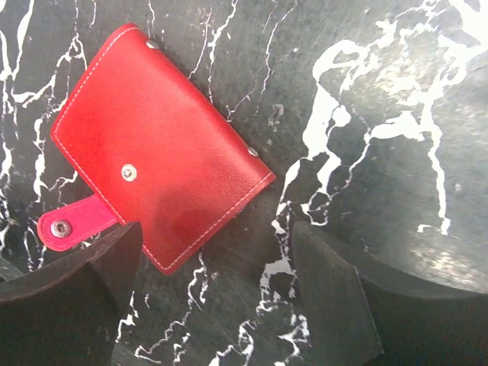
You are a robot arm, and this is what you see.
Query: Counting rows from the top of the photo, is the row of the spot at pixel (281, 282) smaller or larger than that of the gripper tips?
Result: larger
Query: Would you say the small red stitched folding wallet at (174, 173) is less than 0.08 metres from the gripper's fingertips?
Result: yes
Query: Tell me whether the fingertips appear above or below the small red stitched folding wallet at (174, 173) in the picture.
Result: below
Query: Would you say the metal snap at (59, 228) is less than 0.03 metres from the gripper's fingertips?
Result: no
